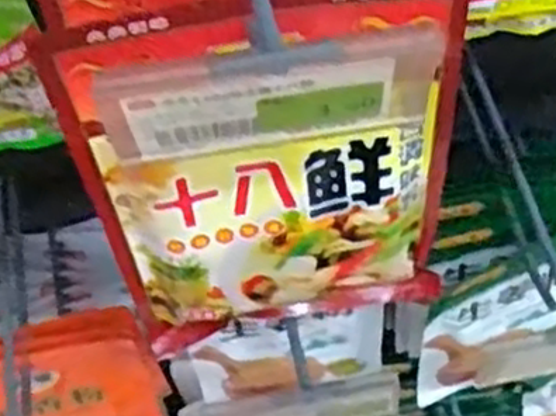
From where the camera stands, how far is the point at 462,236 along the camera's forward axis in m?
0.582

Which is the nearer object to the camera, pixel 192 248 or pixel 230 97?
pixel 230 97

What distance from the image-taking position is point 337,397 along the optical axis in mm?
490

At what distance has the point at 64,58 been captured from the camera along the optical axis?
0.333m

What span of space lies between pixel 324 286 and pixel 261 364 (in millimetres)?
192

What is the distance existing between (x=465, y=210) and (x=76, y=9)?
0.295m

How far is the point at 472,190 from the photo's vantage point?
1.910ft

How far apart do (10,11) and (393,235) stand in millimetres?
192

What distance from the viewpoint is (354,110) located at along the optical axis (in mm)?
303

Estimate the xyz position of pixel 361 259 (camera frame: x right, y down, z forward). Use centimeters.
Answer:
(3.8, 2.3, 44.1)

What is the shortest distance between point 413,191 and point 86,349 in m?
0.245

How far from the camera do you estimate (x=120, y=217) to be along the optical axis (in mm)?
405

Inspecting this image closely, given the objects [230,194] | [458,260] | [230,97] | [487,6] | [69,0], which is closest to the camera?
[230,97]

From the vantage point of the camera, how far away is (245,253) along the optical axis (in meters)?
0.424

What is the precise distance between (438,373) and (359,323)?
2.55 inches

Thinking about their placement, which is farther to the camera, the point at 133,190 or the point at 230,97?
the point at 133,190

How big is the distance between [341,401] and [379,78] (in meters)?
0.246

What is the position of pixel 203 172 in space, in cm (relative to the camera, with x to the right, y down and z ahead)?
(-3.0, -1.4, 39.1)

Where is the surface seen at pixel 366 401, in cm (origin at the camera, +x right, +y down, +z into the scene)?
(4.5, 9.9, 49.3)

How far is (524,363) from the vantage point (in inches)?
19.55

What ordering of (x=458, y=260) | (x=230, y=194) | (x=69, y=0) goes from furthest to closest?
(x=458, y=260) → (x=230, y=194) → (x=69, y=0)

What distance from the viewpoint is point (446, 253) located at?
0.592 metres

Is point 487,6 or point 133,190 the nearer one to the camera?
point 133,190
